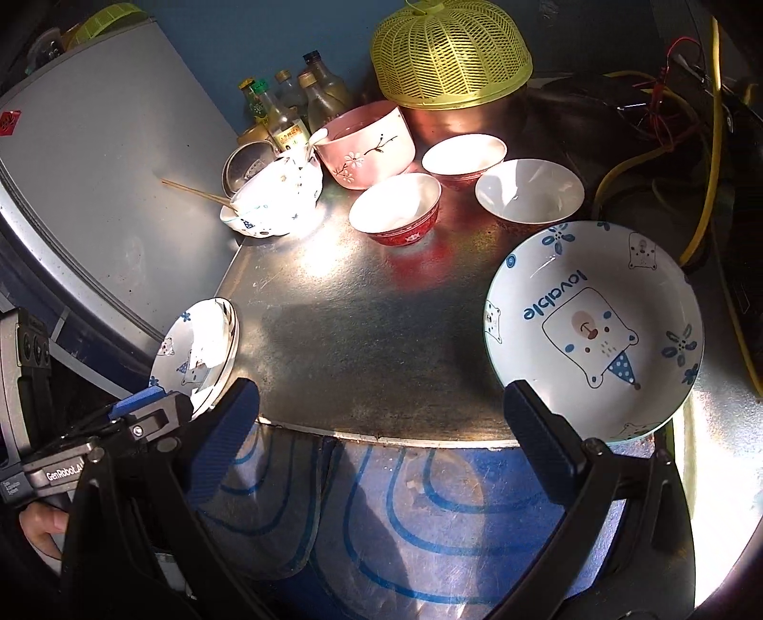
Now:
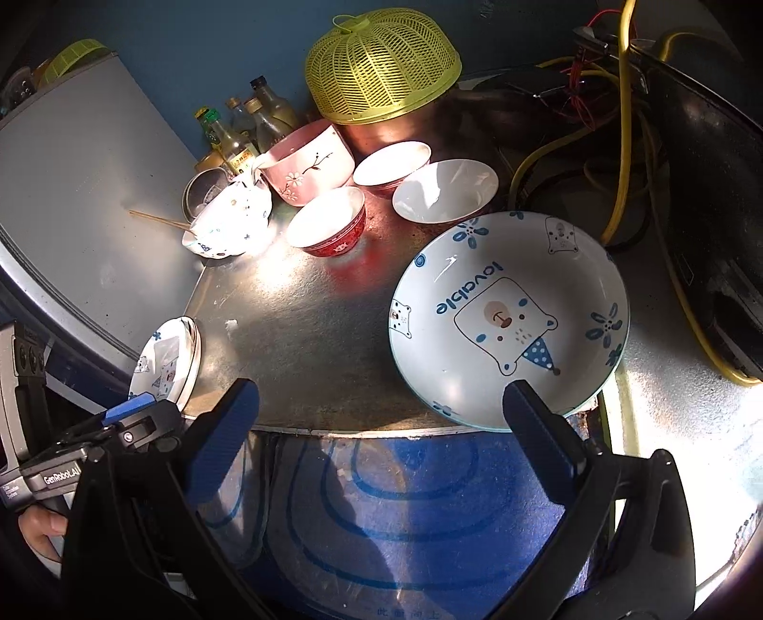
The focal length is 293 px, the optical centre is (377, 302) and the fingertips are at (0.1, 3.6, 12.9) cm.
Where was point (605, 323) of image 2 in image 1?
[678, 342]
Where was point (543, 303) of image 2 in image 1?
[625, 317]
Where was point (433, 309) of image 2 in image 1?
[521, 313]
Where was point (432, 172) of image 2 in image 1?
[512, 170]
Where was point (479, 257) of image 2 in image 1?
[565, 264]
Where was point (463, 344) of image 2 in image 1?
[552, 353]
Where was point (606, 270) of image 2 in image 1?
[684, 291]
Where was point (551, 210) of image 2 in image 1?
[631, 225]
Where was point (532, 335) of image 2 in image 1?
[616, 348]
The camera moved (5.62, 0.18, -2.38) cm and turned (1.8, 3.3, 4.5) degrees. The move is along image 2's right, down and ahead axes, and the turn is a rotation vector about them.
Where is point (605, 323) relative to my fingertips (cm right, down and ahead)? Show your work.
Same point in image 1: (678, 342)
Lens distortion: too large to triangulate
Depth ~ 16.3 cm
Right of the camera ~ 16.4 cm
Down from the camera ~ 1.5 cm
From the fingertips = (right, down, depth) - fingertips = (16.4, 1.5, 16.3) - (0.1, 3.6, 12.9) = (16.3, -2.1, 3.4) cm
Is that point where the fingertips would close? no
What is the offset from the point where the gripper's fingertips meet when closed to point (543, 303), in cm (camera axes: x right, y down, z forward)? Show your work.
Same point in image 1: (625, 317)
Lens distortion: too large to triangulate
Depth ~ 20.5 cm
Right of the camera ~ 13.1 cm
Down from the camera ~ 0.1 cm
From the fingertips = (right, down, depth) - fingertips = (13.1, 0.1, 20.5) - (0.1, 3.6, 12.9) = (13.0, -3.5, 7.6) cm
Is that point where the fingertips would close? no
